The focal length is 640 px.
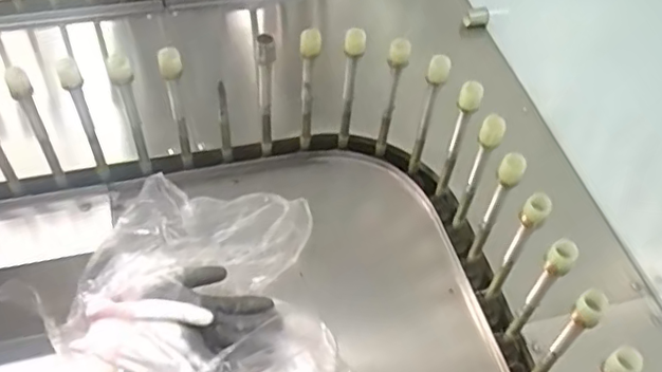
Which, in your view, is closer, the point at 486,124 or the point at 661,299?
the point at 486,124

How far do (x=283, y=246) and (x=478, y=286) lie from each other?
237 mm

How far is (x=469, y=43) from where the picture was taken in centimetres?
105.8

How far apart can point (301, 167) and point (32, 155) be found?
0.520 m

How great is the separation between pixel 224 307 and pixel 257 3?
565 mm

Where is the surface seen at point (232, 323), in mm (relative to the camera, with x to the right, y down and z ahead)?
(-104, 145, 669)

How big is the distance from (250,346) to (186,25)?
0.608 m

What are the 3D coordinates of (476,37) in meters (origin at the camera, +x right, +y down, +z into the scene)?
(0.242, -0.247, 1.060)

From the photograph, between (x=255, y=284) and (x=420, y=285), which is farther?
(x=420, y=285)

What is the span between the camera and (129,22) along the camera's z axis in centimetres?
100.2

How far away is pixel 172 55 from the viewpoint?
67.3 cm

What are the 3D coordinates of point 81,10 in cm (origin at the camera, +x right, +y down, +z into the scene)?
(-38.1, -26.9, 97.4)

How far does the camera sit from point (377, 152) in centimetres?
84.0

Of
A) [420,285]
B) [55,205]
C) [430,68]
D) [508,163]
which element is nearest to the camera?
[508,163]

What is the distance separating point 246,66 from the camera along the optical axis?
3.583 ft

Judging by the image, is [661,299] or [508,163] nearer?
[508,163]

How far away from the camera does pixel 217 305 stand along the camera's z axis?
669 millimetres

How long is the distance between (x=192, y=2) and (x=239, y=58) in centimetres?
11.9

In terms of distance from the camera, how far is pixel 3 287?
72.9 cm

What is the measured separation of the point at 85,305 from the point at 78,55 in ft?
1.680

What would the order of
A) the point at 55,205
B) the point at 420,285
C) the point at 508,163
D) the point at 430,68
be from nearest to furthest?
the point at 508,163, the point at 430,68, the point at 55,205, the point at 420,285

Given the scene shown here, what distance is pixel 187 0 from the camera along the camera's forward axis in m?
1.013

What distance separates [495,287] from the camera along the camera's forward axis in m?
0.687
